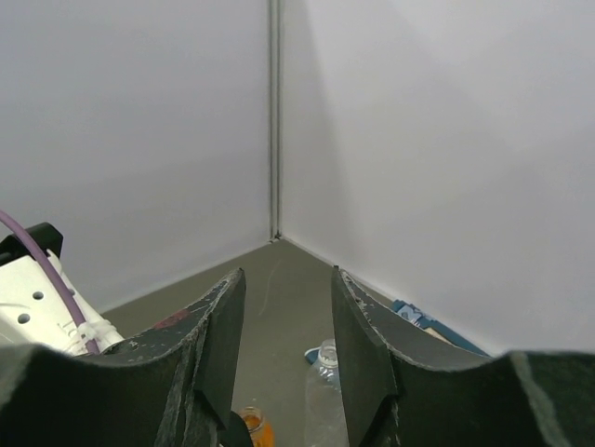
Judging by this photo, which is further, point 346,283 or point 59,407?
point 346,283

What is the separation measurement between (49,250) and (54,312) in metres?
0.06

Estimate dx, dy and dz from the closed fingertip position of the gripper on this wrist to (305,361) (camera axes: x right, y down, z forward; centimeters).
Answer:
(1.9, 24.4, 56.3)

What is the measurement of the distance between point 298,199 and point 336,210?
5.75 inches

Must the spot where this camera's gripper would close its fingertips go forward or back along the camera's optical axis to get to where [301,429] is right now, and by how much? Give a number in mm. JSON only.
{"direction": "forward", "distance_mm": 436}

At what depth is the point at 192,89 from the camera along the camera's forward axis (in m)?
0.86

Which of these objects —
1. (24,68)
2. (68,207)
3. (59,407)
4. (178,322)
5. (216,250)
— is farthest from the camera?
(216,250)

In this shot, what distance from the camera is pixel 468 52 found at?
2.107ft

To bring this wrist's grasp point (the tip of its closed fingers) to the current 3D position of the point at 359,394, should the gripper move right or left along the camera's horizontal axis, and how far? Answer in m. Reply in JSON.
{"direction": "right", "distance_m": 0.019}

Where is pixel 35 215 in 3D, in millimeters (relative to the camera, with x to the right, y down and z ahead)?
(-529, -22, 729)

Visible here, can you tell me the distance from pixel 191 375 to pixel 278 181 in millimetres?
1068

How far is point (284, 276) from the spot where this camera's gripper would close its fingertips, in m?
0.83

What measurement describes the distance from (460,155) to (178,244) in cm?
72.0

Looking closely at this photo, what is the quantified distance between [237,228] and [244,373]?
1.660 feet

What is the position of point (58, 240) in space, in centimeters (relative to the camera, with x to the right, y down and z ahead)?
(-20.3, 1.2, 30.5)

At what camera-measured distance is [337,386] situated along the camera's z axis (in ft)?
1.54

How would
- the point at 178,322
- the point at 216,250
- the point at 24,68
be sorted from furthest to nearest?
the point at 216,250, the point at 24,68, the point at 178,322

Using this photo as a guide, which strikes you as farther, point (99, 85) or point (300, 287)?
point (300, 287)

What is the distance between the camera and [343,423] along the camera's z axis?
1.663ft

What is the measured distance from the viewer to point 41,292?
0.887 ft

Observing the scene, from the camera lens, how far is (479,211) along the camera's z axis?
0.71 metres

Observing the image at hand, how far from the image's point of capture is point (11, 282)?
265 millimetres

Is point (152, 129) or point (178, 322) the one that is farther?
point (152, 129)

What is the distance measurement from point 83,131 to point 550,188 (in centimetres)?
88.3

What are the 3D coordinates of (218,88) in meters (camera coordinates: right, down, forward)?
(-0.197, -0.341, 0.900)

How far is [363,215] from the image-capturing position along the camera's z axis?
93.0cm

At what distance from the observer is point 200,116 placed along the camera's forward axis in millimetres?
895
